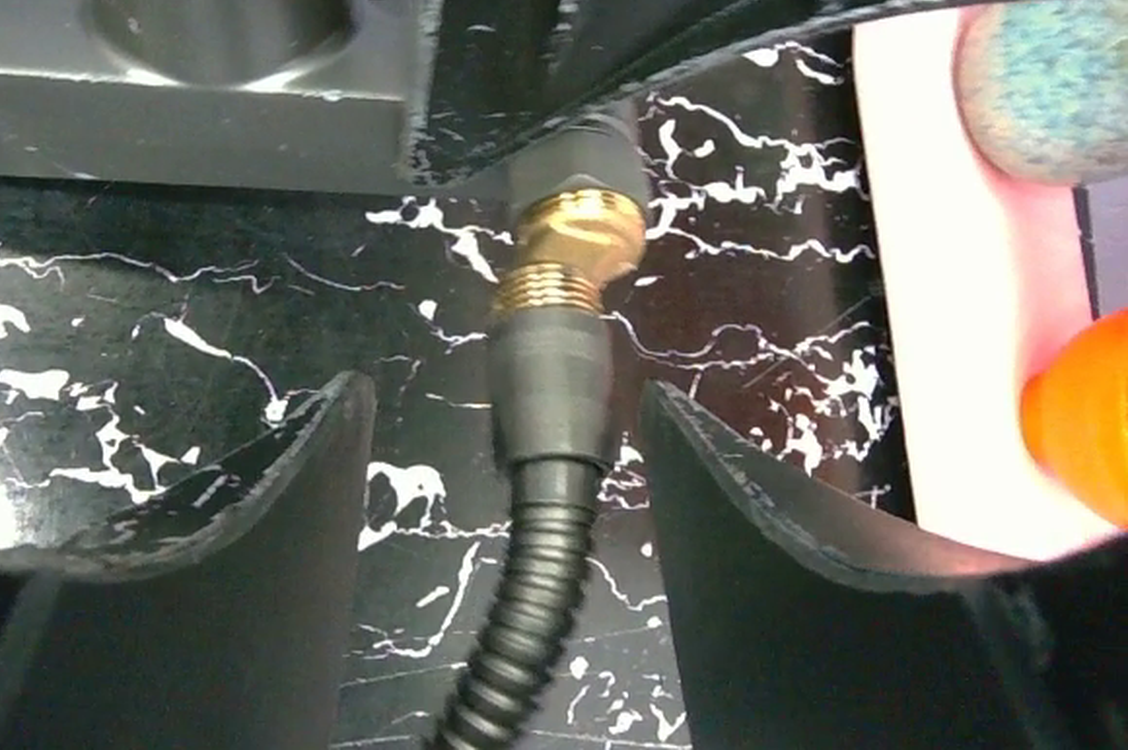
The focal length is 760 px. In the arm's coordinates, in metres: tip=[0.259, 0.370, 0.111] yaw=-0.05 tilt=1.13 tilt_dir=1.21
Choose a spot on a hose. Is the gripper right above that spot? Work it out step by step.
Hose: pixel (555, 381)
Where the gripper would land: (504, 391)
Gap right in the picture ≈ -0.004 m
Gap up in the picture ≈ 0.001 m
Picture right, in the arm's axes = (cos(yaw), sin(yaw)) = (cos(-0.05), sin(-0.05)) = (0.999, -0.050)
Picture up, in the arm's axes = (-sin(yaw), cos(yaw)) = (0.050, 0.999)
Move = gap right × picture right + gap up × picture up = -0.004 × (0.999, -0.050) + 0.001 × (0.050, 0.999) = (-0.004, 0.001) m
Target = tip + move = (0.259, 0.370) + (-0.004, 0.001) = (0.255, 0.371) m
Distance to move = √((-0.004)² + 0.001²) = 0.004 m
Lined up (within 0.02 m)? 0.004 < 0.02, so yes
